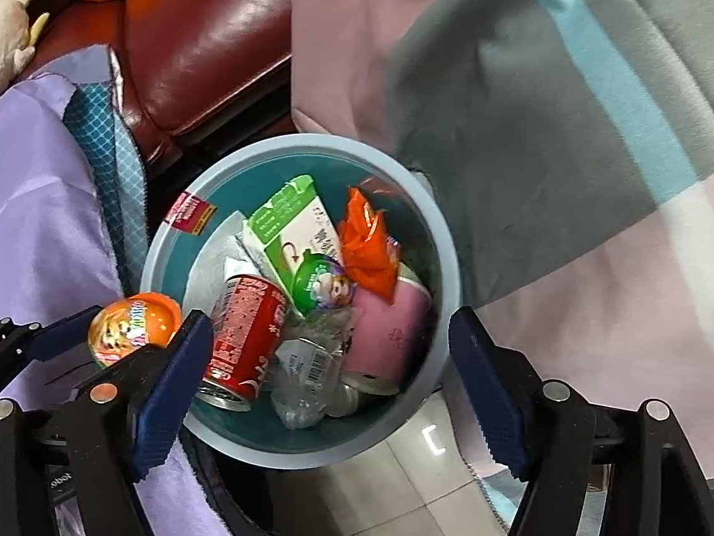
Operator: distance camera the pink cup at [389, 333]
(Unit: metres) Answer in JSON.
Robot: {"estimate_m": 0.287}
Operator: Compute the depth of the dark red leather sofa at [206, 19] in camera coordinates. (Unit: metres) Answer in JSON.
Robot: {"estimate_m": 0.425}
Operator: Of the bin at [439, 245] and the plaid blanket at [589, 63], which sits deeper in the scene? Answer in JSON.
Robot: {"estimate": "bin"}
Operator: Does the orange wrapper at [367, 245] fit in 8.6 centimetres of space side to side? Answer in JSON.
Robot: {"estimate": true}
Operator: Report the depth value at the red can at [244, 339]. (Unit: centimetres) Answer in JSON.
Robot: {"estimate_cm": 24.8}
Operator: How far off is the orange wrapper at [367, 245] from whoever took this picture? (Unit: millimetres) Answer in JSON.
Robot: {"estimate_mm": 276}
